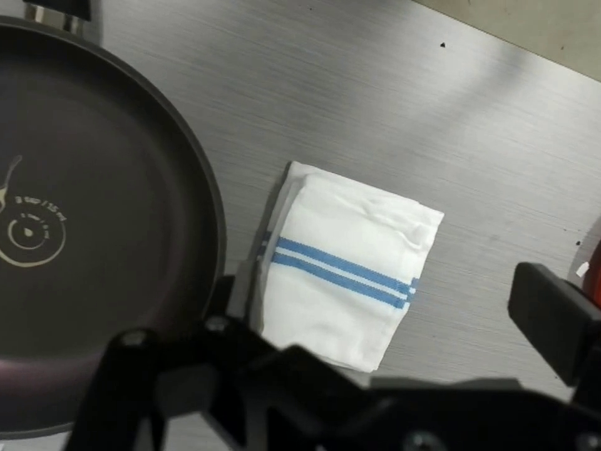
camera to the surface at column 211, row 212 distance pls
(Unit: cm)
36.9cm

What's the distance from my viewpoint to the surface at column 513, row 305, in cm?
16.3cm

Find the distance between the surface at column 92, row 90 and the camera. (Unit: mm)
364mm

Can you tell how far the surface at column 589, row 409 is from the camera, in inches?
3.2in

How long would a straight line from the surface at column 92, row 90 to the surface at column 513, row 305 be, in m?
0.341m

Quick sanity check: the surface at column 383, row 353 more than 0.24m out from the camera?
yes

